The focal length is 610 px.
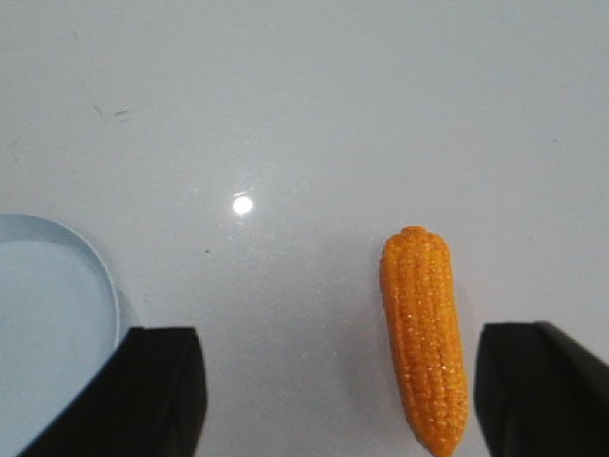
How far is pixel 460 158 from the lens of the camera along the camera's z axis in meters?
0.455

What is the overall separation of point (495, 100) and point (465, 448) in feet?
0.860

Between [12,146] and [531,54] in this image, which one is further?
[12,146]

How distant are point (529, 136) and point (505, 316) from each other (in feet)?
0.476

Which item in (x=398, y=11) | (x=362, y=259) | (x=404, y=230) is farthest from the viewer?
(x=398, y=11)

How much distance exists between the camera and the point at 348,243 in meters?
0.437

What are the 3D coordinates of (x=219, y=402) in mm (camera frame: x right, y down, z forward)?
(-55, 112, 400)

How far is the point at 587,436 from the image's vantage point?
84 millimetres

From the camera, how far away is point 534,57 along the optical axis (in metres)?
0.488

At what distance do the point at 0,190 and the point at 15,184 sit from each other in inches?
0.49

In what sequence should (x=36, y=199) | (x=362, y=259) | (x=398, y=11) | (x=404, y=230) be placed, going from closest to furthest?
(x=404, y=230) → (x=362, y=259) → (x=36, y=199) → (x=398, y=11)

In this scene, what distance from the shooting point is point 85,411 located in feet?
0.300

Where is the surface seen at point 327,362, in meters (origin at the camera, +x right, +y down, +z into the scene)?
(0.015, 0.087, 0.401)

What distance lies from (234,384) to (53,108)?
300 mm

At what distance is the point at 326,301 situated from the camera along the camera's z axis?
0.420m

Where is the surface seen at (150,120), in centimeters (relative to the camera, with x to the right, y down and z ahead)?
(-13.0, -9.1, 51.6)

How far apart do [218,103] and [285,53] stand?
0.075m

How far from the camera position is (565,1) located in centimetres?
50.9

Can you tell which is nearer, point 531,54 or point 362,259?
point 362,259

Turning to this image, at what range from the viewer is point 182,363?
0.337ft

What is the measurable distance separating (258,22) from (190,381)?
19.39 inches

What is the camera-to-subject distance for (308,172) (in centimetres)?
46.9

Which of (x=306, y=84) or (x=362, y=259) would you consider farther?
(x=306, y=84)
